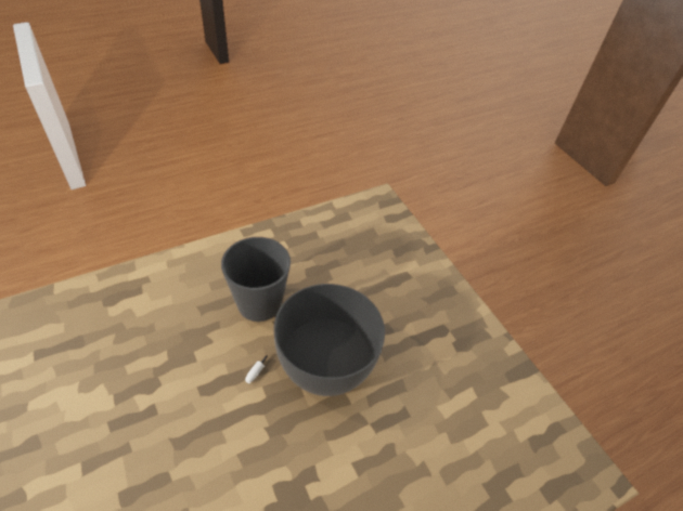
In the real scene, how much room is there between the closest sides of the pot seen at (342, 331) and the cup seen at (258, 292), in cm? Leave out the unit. 1.6
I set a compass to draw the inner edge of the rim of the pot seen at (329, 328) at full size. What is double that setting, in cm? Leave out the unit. 12.8
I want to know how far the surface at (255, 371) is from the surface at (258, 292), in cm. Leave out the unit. 9.8
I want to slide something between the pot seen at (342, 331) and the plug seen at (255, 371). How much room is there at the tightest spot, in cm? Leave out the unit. 1.7
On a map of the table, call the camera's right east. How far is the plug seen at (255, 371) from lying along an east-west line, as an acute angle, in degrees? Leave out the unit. 61
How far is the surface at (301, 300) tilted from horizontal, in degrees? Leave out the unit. 86
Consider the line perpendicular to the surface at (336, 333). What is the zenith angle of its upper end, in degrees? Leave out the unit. 0
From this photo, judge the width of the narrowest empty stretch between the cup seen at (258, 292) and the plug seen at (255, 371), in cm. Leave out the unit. 5.2
